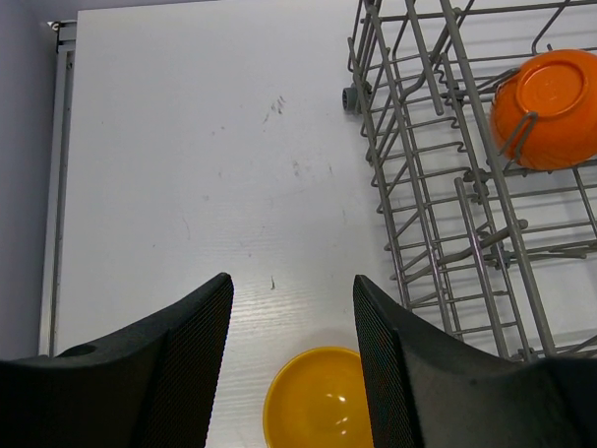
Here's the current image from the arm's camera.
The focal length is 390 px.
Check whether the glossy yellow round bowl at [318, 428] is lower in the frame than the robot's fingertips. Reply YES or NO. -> YES.
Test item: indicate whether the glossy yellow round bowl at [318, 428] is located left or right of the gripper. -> Confirmed: right.
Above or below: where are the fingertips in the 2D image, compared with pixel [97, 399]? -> The fingertips appear above pixel [97, 399] in the 2D image.
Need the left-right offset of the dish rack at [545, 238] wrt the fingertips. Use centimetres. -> It's 26 cm right.
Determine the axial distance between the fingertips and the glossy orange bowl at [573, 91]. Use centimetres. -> The glossy orange bowl at [573, 91]: 23 cm.
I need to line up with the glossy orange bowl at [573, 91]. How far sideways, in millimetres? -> Should be 236 mm right.
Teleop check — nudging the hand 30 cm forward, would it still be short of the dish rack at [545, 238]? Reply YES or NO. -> NO
